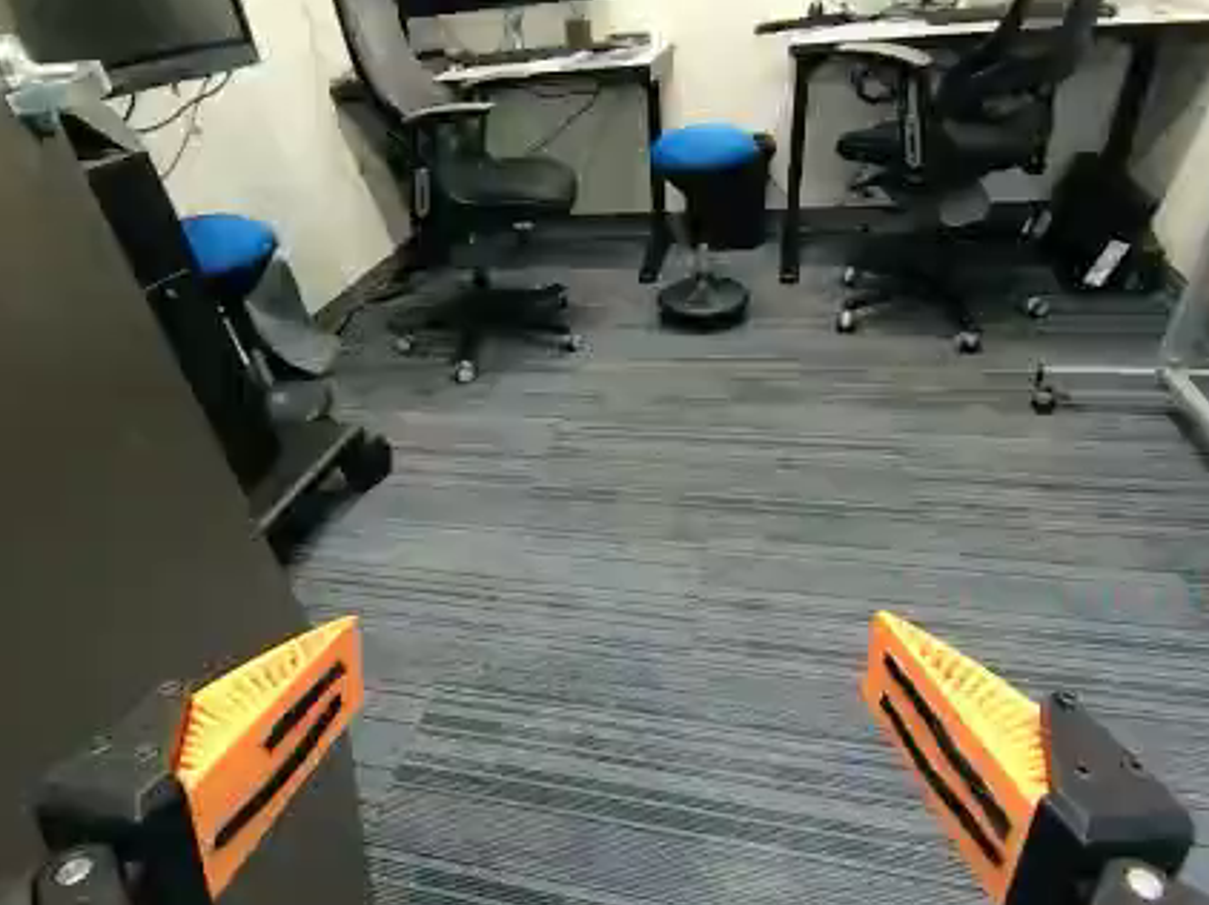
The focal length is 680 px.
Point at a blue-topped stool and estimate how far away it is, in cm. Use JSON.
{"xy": [720, 164], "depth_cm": 197.2}
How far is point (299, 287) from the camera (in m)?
2.449
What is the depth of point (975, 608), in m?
1.271
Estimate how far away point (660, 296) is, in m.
2.377
